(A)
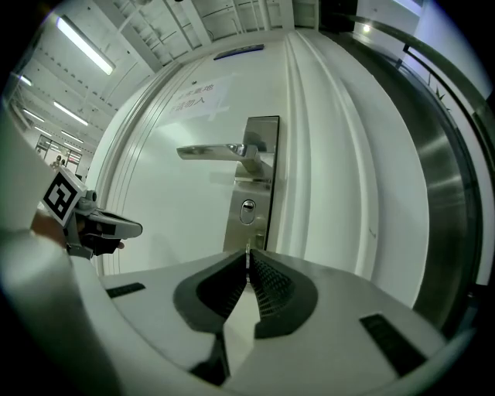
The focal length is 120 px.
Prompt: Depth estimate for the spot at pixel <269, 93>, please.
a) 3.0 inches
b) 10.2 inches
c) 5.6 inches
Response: b

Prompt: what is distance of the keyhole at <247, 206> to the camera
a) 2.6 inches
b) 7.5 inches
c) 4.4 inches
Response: b

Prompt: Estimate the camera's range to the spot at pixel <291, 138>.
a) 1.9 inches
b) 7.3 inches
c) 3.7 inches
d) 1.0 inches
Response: b

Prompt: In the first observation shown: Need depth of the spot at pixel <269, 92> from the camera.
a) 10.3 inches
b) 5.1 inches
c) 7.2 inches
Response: a

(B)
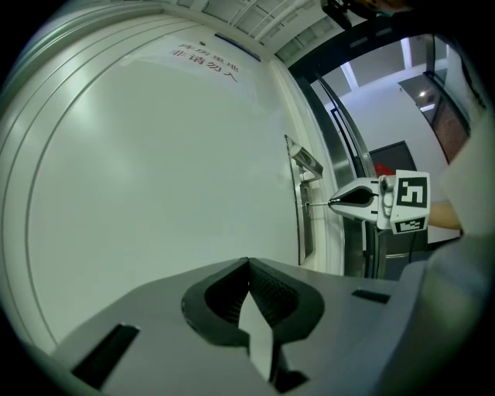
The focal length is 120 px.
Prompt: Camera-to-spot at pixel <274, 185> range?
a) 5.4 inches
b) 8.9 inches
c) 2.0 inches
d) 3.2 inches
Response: b

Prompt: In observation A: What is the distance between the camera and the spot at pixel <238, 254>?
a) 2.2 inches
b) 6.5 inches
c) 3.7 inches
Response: c

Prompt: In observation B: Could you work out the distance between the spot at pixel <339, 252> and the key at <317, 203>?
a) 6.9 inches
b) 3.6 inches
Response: a

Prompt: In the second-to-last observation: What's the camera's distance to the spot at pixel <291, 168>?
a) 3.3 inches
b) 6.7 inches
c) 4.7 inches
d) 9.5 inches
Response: b

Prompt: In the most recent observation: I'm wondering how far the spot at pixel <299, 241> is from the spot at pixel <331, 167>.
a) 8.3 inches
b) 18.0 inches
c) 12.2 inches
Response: c

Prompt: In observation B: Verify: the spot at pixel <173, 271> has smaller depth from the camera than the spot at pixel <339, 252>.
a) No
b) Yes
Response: b

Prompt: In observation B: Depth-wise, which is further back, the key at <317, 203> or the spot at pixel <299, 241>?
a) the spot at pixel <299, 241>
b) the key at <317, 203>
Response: b

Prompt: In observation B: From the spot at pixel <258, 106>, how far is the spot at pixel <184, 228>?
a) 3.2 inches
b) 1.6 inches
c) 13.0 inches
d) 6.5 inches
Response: c

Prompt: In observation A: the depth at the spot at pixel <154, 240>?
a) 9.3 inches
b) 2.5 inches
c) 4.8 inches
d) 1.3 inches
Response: a

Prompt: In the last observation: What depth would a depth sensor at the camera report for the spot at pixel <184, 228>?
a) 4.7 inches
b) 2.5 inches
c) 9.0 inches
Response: a

